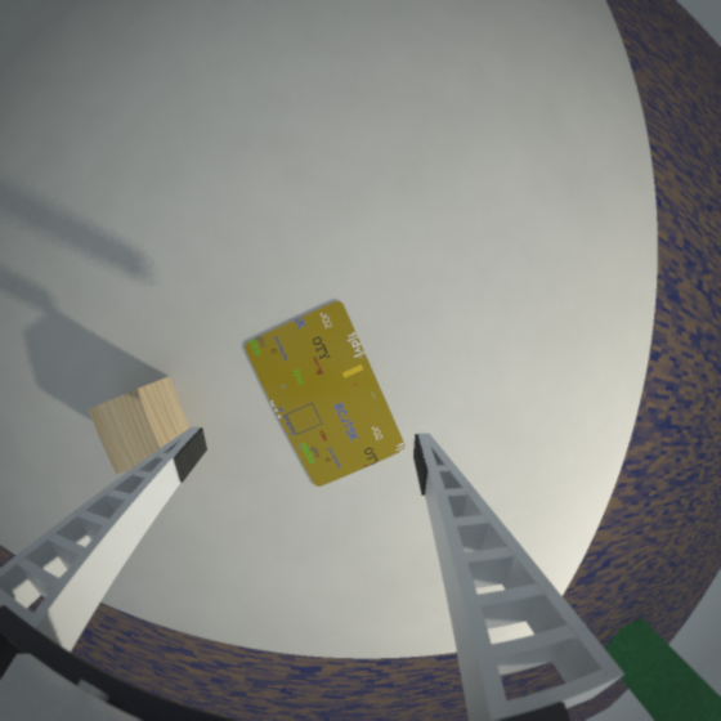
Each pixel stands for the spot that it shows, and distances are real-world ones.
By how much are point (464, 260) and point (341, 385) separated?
91 millimetres

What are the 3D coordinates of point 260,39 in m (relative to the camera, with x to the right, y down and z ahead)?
(-0.063, -0.204, 0.136)

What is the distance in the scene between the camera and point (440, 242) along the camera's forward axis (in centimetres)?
16.4

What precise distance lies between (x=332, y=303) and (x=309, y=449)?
0.076 meters

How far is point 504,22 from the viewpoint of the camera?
14.5cm

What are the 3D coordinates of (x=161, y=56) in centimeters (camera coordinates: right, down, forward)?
(-13.4, -20.5, 12.9)

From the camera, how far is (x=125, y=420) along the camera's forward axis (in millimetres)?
126

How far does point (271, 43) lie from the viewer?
13.7 centimetres

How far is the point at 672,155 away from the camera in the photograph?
0.957 meters

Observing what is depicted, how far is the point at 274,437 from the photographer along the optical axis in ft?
0.551

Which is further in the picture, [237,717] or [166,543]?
[237,717]

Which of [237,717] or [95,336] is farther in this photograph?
[237,717]

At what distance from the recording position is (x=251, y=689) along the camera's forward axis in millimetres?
1098

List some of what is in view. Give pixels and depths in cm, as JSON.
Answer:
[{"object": "card", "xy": [326, 394], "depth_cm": 16.7}, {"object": "cube", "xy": [139, 424], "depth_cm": 12.7}]

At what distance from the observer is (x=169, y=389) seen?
0.506 feet

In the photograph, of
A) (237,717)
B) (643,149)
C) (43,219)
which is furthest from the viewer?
(237,717)

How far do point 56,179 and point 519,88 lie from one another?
0.317 m

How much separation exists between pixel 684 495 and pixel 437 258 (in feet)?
7.674
